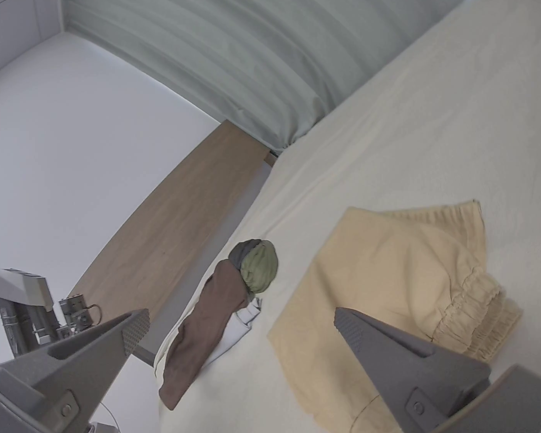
1. Estimate how far from the lens the point at column 229, row 245 is.
About 883 mm
2. Estimate how far from the lens the point at column 271, row 230 is.
About 622 mm
3. Estimate how far from the lens the point at column 207, row 71 is.
About 1055 mm
4. Estimate how far from the lens the point at column 121, row 164 is.
About 916 mm
5. Estimate how far from the lens the point at column 248, row 258 is.
About 518 mm
6. Estimate how far from the lens the point at column 252, row 331 is.
About 364 mm
7. What is the distance between the camera and the point at column 332, row 237?
About 313 mm
8. what's the real distance the point at column 229, row 245 to the point at column 248, row 258
About 388 mm
